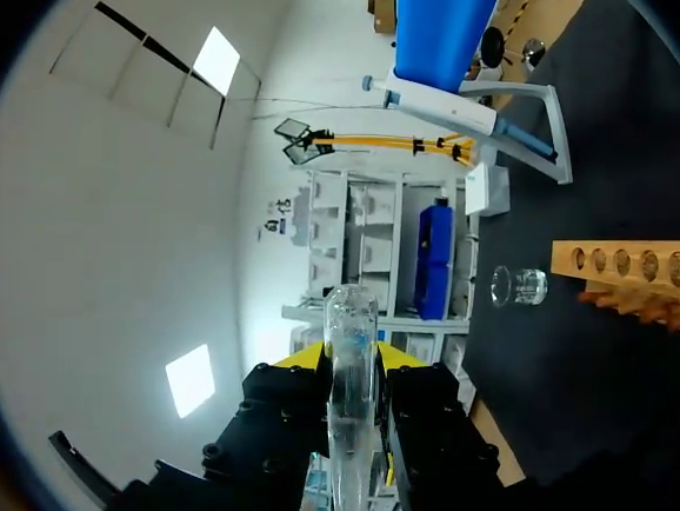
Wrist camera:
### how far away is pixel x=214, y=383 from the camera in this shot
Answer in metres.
Approximately 2.167 metres.

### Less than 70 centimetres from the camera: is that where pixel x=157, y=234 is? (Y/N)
N

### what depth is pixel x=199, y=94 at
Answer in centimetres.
It's about 157.9 centimetres away.

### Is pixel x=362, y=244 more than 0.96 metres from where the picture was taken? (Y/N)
Y

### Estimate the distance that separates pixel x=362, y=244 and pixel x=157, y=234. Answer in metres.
Somewhere around 1.577 metres.

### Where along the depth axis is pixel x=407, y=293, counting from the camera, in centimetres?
Around 229.4 centimetres.

